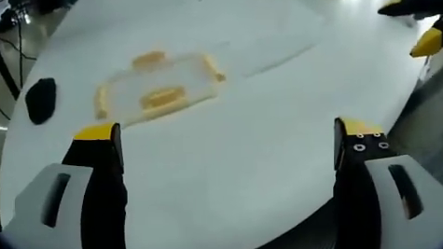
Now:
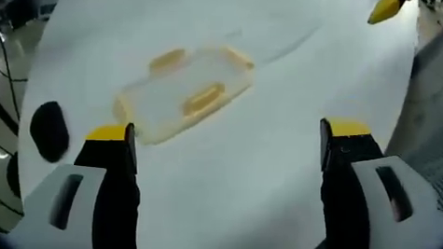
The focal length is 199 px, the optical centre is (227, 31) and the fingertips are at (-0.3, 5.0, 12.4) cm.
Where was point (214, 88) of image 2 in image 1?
[174, 90]
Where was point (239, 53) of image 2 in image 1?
[213, 64]
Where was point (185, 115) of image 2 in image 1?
[143, 108]
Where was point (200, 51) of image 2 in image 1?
[180, 56]
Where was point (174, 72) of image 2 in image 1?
[153, 71]
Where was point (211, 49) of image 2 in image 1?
[190, 56]
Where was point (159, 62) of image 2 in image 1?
[141, 60]
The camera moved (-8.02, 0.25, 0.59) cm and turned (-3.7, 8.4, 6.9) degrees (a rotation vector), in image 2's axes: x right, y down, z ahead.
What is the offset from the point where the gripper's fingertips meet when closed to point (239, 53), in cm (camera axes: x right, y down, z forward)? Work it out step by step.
In image 1: (213, 64)
Lens distortion: small
Corrected for the turn = (213, 64) rotated by (3.7, -8.4, -6.9) degrees = (187, 55)
Disparity in x = 187 - 239 = -52 px
Pixels from centre = 187 - 227 = -40 px
Depth = (focal length × move right - pixels from centre × move ahead) / disparity = (199 × (-8.02) - (-40) × 0.59) / (-52) = (-1595.98 - (-23.6)) / (-52) = -1572.38 / (-52) = 30.2 cm
Right of the camera = (x - centre x) × depth / focal length = (239 - 227) × 30.2 / 199 = 1.8 cm
Down from the camera = (y - centre y) × depth / focal length = (53 - 31) × 30.2 / 199 = 3.3 cm
From the fingertips = (right, down, depth) - fingertips = (1.8, 3.3, 30.2) - (-0.3, 5.0, 12.4) = (2.1, -1.7, 17.8) cm
Would the fingertips close on that exact spot? no
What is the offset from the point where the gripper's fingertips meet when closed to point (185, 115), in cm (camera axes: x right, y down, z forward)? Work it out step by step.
In image 1: (143, 108)
Lens distortion: too large to triangulate
Depth by eye ≈ 20.8 cm
Right of the camera ≈ -4.9 cm
Down from the camera ≈ 9.5 cm
From the fingertips = (right, down, depth) - fingertips = (-4.9, 9.5, 20.8) - (-0.3, 5.0, 12.4) = (-4.6, 4.5, 8.4) cm
Would the fingertips close on that exact spot? no
